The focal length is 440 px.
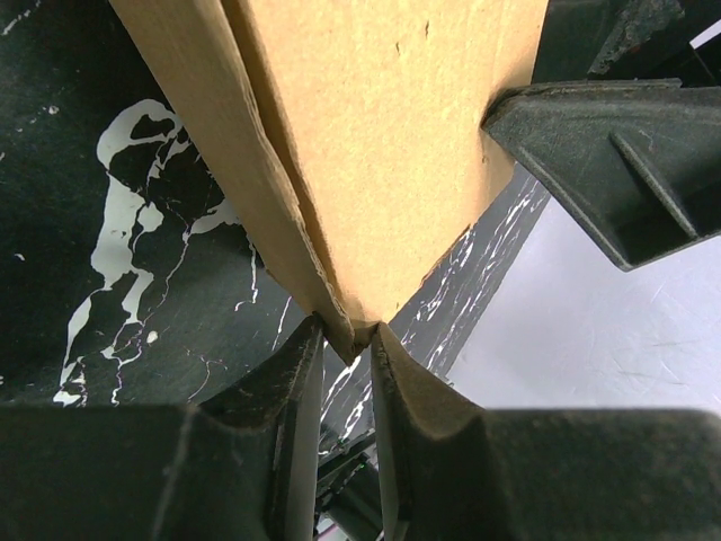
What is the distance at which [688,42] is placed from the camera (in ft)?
0.54

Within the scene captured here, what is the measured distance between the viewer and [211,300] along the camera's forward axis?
0.16 metres

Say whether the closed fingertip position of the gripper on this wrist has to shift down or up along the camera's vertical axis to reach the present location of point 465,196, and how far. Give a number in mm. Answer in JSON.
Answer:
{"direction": "up", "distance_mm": 44}

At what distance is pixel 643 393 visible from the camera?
1.766ft

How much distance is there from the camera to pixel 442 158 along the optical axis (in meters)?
0.12

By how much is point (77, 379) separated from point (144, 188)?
61 millimetres

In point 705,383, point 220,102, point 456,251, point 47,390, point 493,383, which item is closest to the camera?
point 220,102

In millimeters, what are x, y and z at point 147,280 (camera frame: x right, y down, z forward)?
(-60, 2, 129)

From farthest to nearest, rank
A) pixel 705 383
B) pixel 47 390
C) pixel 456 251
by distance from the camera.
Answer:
1. pixel 705 383
2. pixel 456 251
3. pixel 47 390

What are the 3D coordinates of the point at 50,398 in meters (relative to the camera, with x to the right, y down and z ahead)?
(-0.085, 0.035, 0.123)

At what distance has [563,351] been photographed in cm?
58.4

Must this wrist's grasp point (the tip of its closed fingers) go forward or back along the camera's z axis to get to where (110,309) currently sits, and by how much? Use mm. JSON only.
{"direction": "back", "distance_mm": 25}

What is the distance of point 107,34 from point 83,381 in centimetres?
9.5

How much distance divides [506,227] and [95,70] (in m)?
0.41

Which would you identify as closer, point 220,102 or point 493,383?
point 220,102

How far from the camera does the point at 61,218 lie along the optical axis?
0.10 metres

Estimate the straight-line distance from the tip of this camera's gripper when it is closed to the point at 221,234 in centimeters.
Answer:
5.2

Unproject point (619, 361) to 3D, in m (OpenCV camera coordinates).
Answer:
(0.336, 0.110, 0.551)

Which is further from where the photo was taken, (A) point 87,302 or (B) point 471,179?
(B) point 471,179

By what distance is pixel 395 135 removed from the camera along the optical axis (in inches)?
3.78

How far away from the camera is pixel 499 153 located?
0.485 feet

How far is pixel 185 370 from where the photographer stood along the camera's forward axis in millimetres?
164

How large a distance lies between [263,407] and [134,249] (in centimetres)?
6.9

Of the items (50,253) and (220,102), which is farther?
(50,253)

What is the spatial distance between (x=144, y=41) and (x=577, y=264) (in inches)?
23.29

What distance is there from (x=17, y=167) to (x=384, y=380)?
87 millimetres

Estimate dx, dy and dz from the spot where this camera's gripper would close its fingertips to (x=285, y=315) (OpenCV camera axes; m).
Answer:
(-0.028, 0.000, 0.051)
